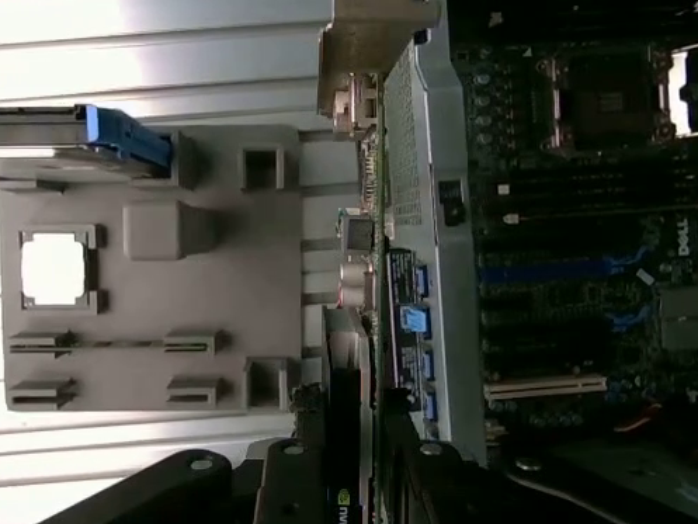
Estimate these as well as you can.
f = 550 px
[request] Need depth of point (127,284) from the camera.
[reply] Depth: 39.5 cm.
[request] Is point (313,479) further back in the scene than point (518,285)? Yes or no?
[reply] no
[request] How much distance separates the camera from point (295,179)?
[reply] 40.0 cm from the camera.
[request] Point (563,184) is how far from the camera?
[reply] About 39.6 cm.
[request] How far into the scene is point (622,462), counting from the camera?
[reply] The camera is 36.6 cm from point (622,462).
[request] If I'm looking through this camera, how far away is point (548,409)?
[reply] I'd estimate 40.5 cm.
